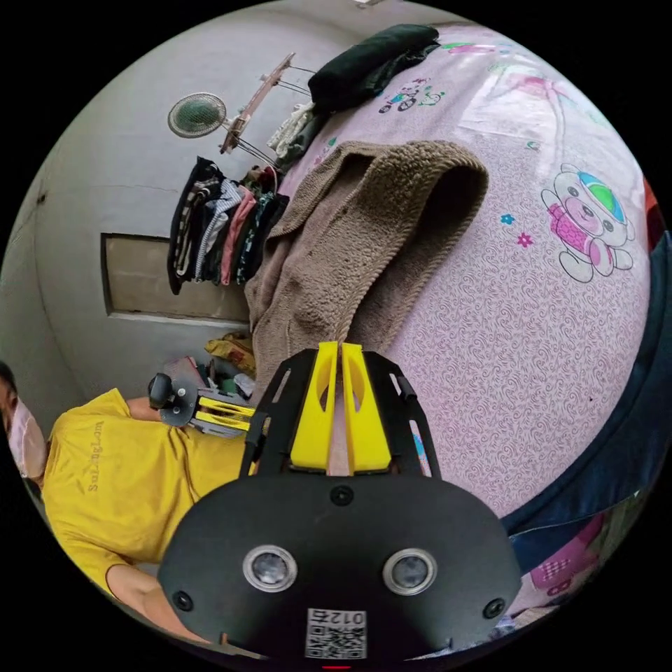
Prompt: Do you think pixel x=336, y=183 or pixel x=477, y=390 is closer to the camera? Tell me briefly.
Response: That would be pixel x=477, y=390.

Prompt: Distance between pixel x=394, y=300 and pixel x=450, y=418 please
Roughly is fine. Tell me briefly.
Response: Somewhere around 0.14 m.

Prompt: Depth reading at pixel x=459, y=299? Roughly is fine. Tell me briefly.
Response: It's about 0.16 m away.

